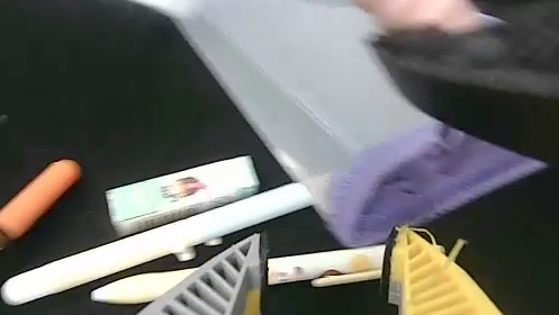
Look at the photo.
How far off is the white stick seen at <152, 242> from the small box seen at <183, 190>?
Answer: 2.7 cm
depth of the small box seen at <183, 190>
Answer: 22.6 cm
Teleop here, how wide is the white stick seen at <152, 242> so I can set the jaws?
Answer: 1.2 cm
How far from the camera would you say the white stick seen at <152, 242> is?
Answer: 21.1 cm
